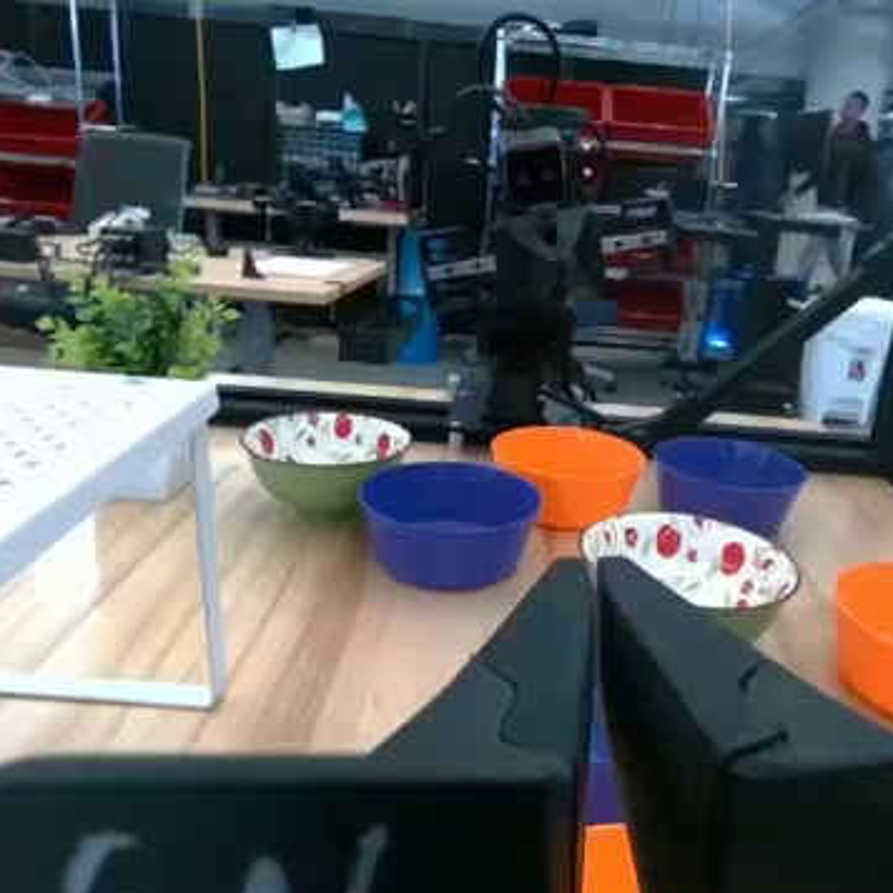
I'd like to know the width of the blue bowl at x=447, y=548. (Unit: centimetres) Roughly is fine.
10 cm
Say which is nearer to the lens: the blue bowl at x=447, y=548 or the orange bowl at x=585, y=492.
The blue bowl
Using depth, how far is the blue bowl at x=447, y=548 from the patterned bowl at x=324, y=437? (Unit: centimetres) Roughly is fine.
20 cm
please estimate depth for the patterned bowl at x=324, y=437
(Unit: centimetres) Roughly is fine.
64 cm
